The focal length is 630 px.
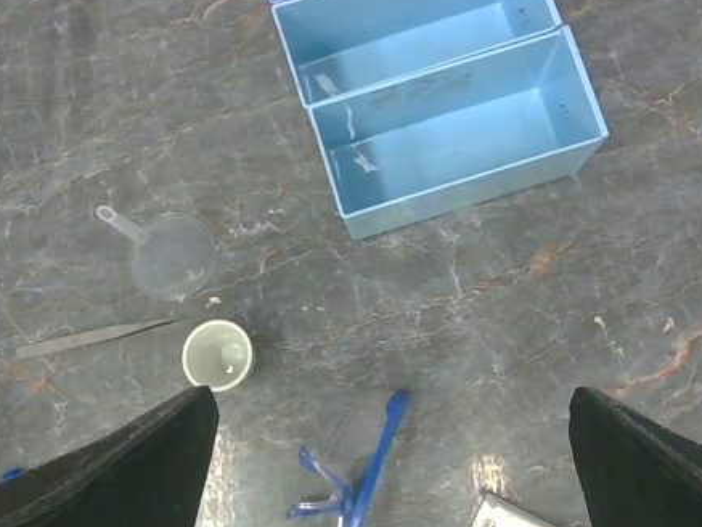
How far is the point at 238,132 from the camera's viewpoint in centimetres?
47.8

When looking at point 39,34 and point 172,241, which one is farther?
point 39,34

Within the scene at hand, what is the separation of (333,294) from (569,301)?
0.164 meters

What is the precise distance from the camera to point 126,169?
1.575 ft

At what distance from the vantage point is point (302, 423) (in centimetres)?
42.4

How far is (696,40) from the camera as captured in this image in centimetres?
45.8

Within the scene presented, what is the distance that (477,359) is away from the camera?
16.58 inches

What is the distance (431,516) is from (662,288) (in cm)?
22.2

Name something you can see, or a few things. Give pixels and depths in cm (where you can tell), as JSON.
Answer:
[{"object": "thin metal spatula", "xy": [97, 338], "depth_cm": 45.2}, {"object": "tiny white cup", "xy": [217, 354], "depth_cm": 42.1}, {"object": "small clear funnel", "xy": [169, 253]}, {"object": "open light-blue two-compartment box", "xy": [434, 79], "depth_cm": 40.6}]

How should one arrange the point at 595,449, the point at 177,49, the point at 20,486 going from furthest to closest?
1. the point at 177,49
2. the point at 595,449
3. the point at 20,486

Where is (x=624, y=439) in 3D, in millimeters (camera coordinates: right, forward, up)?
(49, 108, -32)

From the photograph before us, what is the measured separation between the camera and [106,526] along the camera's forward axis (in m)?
0.095

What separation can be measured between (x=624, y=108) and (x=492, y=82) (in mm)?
104

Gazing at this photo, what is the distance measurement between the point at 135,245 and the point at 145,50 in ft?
0.499

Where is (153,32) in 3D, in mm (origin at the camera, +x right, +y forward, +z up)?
(-150, 504, 175)

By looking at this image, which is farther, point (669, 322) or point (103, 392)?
point (103, 392)

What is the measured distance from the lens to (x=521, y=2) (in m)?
0.434

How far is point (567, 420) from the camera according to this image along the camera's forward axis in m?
0.405
